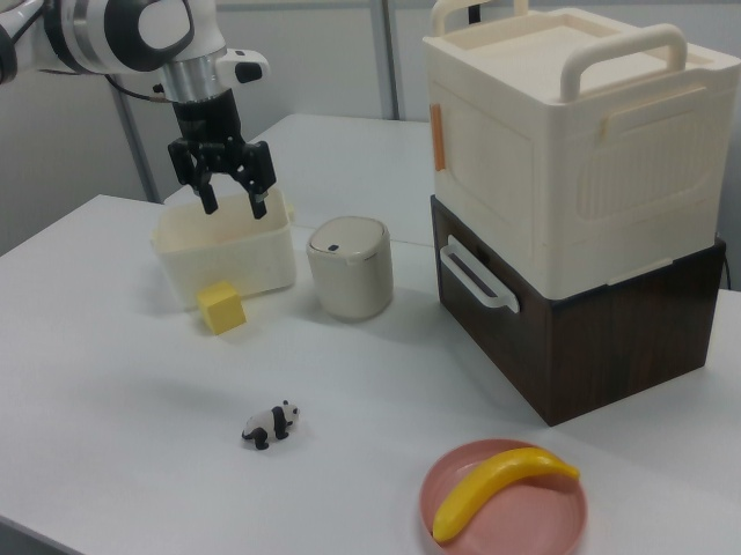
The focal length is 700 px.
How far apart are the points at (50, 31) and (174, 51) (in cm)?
12.5
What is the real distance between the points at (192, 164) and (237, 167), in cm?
8.5
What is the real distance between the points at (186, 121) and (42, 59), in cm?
16.8
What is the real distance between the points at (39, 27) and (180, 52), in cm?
14.3
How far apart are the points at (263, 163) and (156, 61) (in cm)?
18.6
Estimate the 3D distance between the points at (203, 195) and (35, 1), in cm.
30.3
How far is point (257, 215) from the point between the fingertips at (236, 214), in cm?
4.5
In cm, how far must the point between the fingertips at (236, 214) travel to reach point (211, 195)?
4.5
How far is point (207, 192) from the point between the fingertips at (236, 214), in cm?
4.9
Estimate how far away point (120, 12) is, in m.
0.695
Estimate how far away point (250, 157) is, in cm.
87.1
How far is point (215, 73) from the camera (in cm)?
82.1
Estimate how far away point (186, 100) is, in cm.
83.9
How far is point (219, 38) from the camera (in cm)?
82.1
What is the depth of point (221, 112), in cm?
84.9
